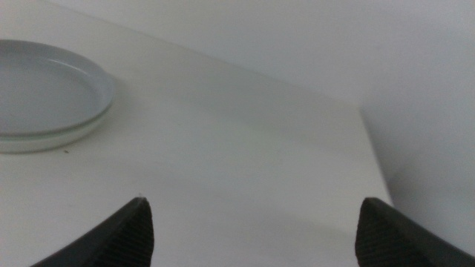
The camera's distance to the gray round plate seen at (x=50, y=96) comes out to 36.7 centimetres.
